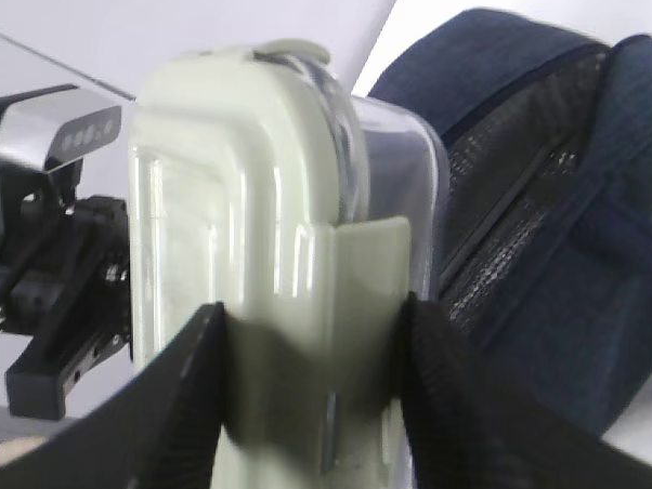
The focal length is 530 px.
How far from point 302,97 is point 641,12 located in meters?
0.42

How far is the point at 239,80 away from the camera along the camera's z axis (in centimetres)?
10.6

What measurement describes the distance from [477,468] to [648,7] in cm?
44.8

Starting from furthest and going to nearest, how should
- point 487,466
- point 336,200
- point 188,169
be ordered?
point 188,169, point 336,200, point 487,466

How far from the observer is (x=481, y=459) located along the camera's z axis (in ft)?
0.23

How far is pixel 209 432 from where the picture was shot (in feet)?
0.32

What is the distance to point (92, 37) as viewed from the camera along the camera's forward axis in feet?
1.95

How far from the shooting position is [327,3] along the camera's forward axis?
0.68 m

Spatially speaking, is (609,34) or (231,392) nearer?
(231,392)

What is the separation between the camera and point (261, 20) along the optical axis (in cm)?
65.3

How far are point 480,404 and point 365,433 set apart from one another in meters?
0.03

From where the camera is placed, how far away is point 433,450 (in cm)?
9.3

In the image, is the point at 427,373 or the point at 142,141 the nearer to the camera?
the point at 427,373

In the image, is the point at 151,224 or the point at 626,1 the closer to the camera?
the point at 151,224

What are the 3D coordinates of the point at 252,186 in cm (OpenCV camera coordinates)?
(-1.4, -1.1, 9.9)

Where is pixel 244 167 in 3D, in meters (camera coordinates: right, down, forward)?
(-0.015, -0.015, 0.100)

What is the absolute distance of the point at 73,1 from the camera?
1.888ft

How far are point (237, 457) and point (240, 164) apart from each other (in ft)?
0.20

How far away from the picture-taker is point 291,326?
0.322ft

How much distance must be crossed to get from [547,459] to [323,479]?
5.0 centimetres

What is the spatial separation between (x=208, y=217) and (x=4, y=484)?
0.214 ft

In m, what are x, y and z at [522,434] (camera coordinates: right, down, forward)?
(0.026, 0.025, 0.071)

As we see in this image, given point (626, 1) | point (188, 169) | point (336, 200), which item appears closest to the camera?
point (336, 200)
